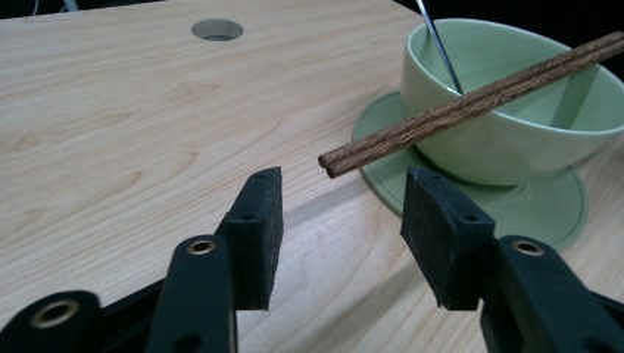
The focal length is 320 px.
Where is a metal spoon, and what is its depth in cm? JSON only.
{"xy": [431, 25], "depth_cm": 20.3}
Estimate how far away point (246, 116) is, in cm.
23.1
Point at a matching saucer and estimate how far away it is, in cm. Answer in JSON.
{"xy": [537, 209], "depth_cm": 19.7}
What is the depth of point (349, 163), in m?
0.136
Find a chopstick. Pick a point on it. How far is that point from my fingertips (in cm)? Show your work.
Where the fingertips would meet: at (339, 197), depth ≈ 11.4 cm
Chopstick: at (361, 152), depth ≈ 13.1 cm
Ahead = object depth - fingertip depth = 13.1 - 11.4 = 1.7 cm
Right of the fingertips ≈ 1.0 cm
Down from the fingertips ≈ -1.7 cm
Distance = √(ahead² + right² + down²) = √(1.7² + 1.0² + (-1.7)²) = 2.6 cm
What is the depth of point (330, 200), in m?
0.188
